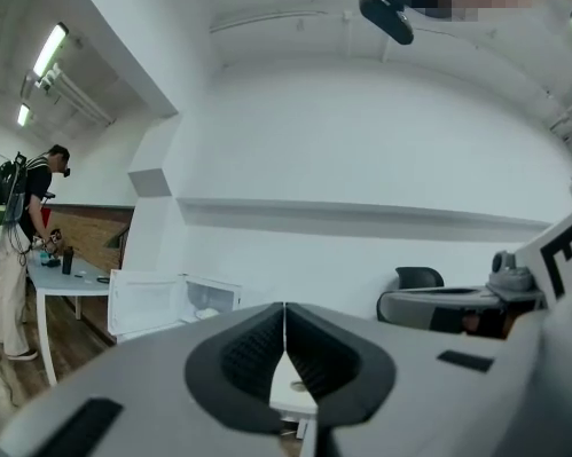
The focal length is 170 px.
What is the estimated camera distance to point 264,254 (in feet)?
3.488

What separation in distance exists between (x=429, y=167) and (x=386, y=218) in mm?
441

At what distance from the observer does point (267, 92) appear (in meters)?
1.201

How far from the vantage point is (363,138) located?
0.980 metres

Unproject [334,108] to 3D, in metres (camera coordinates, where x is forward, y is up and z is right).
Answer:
(1.067, 0.873, 0.350)

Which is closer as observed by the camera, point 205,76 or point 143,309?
point 143,309

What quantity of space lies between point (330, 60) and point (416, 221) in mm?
1683

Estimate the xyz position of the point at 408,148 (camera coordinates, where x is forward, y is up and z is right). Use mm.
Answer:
(924, 519, 807)

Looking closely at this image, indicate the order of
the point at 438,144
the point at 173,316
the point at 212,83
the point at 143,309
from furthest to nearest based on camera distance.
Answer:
the point at 212,83 > the point at 438,144 > the point at 173,316 > the point at 143,309

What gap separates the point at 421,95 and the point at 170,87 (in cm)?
204.1

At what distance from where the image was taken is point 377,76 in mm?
1110

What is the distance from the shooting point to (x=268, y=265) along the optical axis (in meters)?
1.044

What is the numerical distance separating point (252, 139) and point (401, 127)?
1056mm

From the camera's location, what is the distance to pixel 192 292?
0.870 meters

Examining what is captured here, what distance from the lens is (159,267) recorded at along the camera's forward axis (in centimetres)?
98.0

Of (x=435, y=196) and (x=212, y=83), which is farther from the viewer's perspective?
(x=212, y=83)

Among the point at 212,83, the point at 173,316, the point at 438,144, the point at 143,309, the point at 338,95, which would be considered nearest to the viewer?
the point at 143,309

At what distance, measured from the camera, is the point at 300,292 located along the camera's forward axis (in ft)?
3.211

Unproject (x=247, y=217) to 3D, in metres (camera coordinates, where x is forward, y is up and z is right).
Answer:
(1.140, 0.076, -0.261)

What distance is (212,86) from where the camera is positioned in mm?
1348

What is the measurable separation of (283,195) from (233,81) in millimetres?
1378

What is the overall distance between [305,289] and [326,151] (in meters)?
0.839
